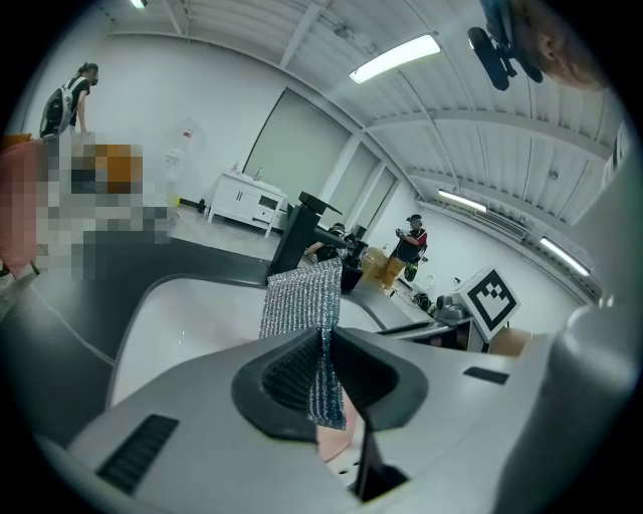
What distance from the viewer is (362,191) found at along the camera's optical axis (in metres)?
3.420

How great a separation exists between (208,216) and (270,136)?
5.536 feet

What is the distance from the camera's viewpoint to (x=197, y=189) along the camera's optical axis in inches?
74.94

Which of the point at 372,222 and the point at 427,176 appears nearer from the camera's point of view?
the point at 427,176

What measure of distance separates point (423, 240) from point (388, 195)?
205.5 cm

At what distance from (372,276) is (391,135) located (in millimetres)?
2827

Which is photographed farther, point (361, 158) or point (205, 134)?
point (361, 158)

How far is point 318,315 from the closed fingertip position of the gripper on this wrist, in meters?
0.016

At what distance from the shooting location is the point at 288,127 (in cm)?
216.1

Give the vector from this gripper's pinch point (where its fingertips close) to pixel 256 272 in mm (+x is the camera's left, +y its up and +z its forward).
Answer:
(142, 20, 181)

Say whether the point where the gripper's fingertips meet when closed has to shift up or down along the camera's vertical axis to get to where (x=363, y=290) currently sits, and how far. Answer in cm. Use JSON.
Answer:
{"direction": "down", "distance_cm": 5.5}

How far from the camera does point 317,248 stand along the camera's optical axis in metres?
2.119

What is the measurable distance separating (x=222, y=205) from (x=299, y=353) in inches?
95.54

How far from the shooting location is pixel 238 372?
0.051 meters

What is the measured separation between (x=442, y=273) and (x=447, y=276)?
6.24 inches

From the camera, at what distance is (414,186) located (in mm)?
3636

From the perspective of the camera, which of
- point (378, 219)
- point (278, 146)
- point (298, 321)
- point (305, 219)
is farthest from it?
point (378, 219)

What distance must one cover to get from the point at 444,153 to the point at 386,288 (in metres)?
2.523

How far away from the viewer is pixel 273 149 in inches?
88.70

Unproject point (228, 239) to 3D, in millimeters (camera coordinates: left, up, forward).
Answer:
(1212, 216, 1765)

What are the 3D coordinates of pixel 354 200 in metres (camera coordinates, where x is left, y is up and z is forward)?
(-0.742, 1.337, 3.458)

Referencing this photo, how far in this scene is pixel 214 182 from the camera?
1.991 m

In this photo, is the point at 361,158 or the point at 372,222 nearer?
the point at 361,158

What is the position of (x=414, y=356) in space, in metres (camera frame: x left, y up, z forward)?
(-0.046, -0.050, 0.061)

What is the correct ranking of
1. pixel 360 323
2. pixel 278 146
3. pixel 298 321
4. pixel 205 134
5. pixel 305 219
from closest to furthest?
1. pixel 298 321
2. pixel 305 219
3. pixel 360 323
4. pixel 205 134
5. pixel 278 146

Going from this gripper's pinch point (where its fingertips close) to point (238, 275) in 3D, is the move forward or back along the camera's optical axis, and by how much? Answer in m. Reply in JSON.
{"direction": "forward", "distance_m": 0.147}

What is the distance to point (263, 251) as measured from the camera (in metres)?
1.955
